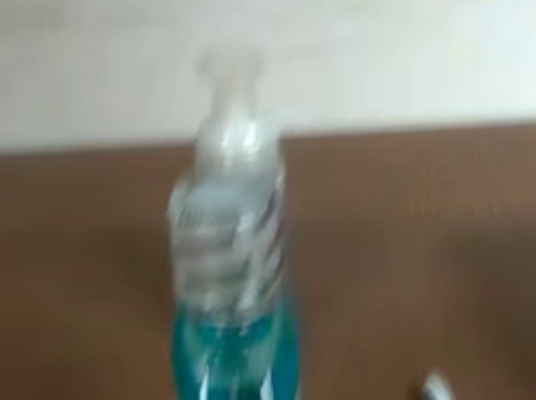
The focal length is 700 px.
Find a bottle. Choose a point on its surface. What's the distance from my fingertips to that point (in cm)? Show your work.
Where the fingertips would meet: pixel (228, 365), depth ≈ 9.5 cm
Bottle: pixel (235, 338), depth ≈ 18.9 cm
Forward = object depth - fingertip depth = 18.9 - 9.5 = 9.4 cm
Right of the fingertips ≈ 0.1 cm
Down from the fingertips ≈ 2.6 cm
Straight-line distance = √(forward² + right² + down²) = √(9.4² + 0.1² + 2.6²) = 9.8 cm
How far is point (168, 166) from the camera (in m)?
0.603
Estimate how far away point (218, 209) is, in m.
0.187
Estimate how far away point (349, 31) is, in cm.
61.5
